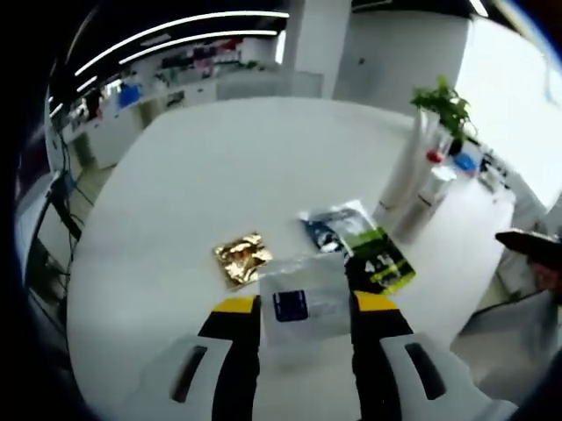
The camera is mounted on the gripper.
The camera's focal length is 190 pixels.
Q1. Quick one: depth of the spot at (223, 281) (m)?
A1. 0.191 meters

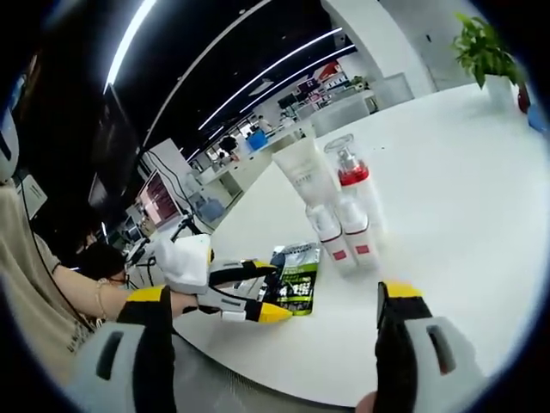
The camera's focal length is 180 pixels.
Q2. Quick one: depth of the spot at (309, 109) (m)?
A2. 3.227 meters

